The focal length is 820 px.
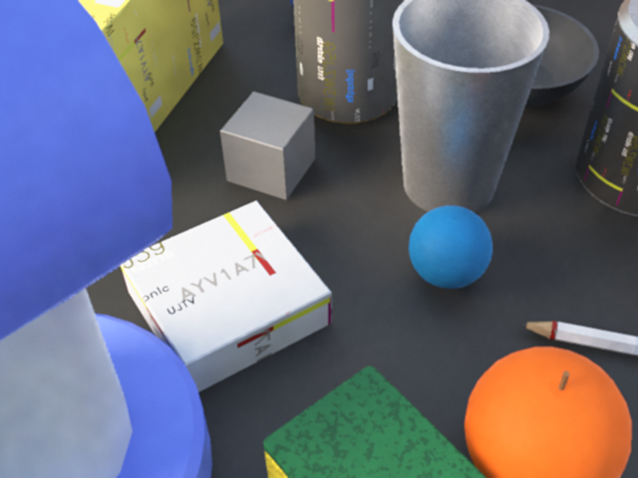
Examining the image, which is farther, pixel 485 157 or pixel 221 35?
pixel 221 35

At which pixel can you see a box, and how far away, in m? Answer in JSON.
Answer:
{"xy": [227, 294], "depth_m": 0.398}

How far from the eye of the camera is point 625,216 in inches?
18.27

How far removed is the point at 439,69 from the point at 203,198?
166 mm

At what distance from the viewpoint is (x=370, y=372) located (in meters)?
0.351

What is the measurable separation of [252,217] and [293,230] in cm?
3.6

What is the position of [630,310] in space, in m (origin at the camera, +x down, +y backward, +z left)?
(0.037, -0.419, -0.161)

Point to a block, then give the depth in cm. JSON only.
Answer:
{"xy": [268, 144], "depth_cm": 45.2}

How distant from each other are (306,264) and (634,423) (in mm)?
172

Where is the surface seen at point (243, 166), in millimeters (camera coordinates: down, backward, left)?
(-41, -473, 43)

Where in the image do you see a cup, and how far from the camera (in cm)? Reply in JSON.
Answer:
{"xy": [459, 102], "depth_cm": 39.5}

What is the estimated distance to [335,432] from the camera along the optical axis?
0.332m

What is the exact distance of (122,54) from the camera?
0.461 meters

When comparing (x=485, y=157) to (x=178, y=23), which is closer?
(x=485, y=157)

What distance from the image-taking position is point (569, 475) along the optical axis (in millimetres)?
308

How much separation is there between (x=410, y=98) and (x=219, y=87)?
0.179m

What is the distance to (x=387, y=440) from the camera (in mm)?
329

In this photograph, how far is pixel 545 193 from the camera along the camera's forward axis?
1.568 feet

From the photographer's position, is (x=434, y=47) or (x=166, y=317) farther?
(x=434, y=47)

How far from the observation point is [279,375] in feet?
1.304
